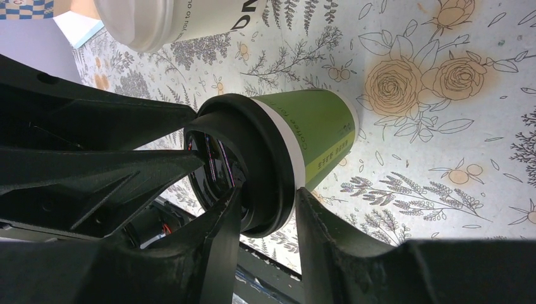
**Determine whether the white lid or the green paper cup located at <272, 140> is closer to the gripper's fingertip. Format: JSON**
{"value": "green paper cup"}

